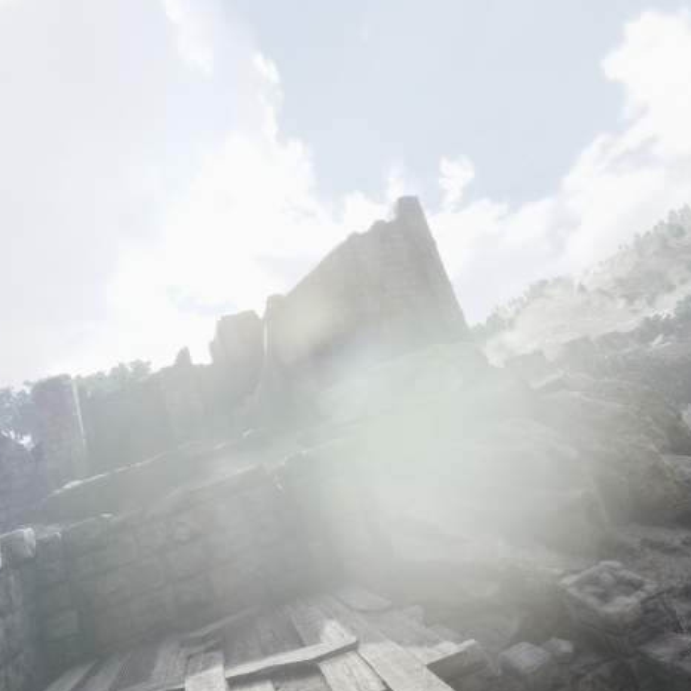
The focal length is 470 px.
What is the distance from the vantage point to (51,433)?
17.6 meters

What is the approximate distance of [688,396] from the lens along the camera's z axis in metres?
67.8

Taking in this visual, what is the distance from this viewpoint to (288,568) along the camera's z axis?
7.52 m

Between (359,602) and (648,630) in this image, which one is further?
(648,630)

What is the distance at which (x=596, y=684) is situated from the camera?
8.29 meters

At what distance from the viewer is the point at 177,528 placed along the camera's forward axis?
725 centimetres

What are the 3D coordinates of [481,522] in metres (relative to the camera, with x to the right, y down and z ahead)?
(3.81, 5.02, 13.51)

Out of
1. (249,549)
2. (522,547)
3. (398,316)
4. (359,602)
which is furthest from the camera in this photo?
(398,316)

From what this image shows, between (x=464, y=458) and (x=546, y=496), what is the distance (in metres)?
2.39

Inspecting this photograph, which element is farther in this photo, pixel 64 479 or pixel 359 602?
pixel 64 479

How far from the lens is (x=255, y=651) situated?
5255mm

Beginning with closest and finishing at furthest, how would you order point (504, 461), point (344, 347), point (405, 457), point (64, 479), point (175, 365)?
point (504, 461)
point (405, 457)
point (64, 479)
point (175, 365)
point (344, 347)

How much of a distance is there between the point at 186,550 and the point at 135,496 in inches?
381

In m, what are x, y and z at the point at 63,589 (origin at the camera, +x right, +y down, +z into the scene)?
(-3.91, 3.38, 6.44)

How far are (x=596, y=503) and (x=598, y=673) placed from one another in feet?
21.2

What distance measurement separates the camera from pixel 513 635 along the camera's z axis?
1050 cm

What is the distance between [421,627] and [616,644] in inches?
235

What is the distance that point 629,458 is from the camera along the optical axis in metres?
16.4

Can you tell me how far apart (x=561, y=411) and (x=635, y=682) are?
10289 millimetres

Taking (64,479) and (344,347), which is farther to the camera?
(344,347)

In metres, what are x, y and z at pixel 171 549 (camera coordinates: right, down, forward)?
(-2.66, 3.11, 7.15)

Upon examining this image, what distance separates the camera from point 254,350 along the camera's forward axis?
26.8m

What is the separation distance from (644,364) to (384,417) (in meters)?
72.4
